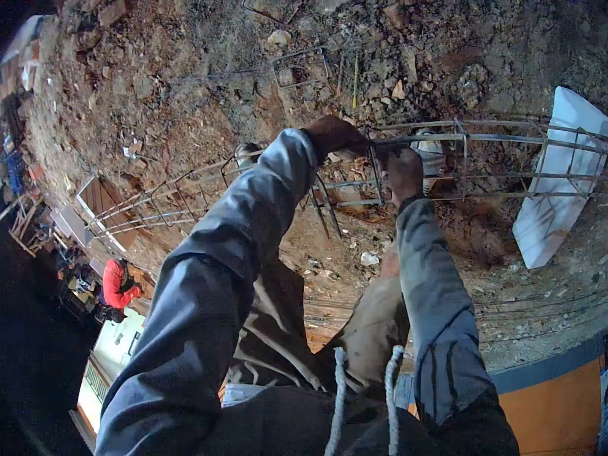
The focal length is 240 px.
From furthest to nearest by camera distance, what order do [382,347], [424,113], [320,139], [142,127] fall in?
[142,127] → [424,113] → [382,347] → [320,139]

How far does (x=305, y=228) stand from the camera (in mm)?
1031

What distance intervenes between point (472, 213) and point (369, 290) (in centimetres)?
52.0

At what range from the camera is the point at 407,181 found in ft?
1.091

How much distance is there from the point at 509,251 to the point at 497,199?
0.371m

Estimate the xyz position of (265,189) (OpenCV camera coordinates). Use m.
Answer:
(-0.044, -0.044, 0.264)

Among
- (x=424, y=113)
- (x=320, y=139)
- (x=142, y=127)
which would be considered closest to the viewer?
(x=320, y=139)

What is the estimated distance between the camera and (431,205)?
0.329 m

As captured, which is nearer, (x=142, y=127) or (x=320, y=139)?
(x=320, y=139)

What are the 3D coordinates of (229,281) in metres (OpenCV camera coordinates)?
(-0.075, 0.053, 0.221)

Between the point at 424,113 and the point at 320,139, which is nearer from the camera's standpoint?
the point at 320,139

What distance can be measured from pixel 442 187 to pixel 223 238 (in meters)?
0.715

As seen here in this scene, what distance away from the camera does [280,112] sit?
668 mm

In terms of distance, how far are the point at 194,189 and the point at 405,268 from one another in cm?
95.2

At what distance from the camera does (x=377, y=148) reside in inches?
14.71

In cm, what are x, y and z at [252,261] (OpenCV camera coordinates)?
(-5.6, 3.6, 24.6)

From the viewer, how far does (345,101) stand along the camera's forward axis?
57.2cm

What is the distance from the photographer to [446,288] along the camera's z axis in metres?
0.264

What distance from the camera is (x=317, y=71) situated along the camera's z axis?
0.520m

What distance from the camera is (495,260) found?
833mm

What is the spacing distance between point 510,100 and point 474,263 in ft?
2.570

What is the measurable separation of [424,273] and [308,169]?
0.697ft
